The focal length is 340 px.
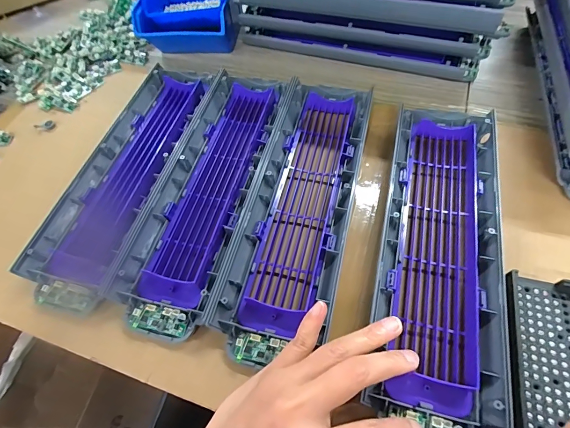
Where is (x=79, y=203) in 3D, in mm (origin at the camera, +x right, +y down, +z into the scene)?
(-191, -10, 313)

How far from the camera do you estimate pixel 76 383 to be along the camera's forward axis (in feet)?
1.88

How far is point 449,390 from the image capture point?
21.8cm

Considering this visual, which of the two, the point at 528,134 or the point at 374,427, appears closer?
the point at 374,427

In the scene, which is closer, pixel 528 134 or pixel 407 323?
pixel 407 323

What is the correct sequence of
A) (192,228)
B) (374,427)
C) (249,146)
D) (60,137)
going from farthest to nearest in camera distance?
(60,137) → (249,146) → (192,228) → (374,427)

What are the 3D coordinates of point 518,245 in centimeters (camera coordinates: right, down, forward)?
(18.9, 2.5, 27.4)

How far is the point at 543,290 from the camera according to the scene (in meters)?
0.24

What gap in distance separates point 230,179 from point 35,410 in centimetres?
49.3

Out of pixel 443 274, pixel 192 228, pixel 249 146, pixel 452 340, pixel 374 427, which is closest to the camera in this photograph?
pixel 374 427

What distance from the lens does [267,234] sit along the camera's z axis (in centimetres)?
28.7

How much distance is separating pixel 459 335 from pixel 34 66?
59.1cm

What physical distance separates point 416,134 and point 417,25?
122mm

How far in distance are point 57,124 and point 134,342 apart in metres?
0.29

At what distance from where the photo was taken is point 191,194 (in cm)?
31.3

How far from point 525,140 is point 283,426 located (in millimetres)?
342

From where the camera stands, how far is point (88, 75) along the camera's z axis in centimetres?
43.5

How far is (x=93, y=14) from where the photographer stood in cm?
53.3

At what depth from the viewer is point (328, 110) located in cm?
36.0

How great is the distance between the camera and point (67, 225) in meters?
0.30

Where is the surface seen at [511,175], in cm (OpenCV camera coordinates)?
(21.0, -3.6, 31.4)

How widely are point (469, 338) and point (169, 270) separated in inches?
8.96

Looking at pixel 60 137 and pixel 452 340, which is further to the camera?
pixel 60 137
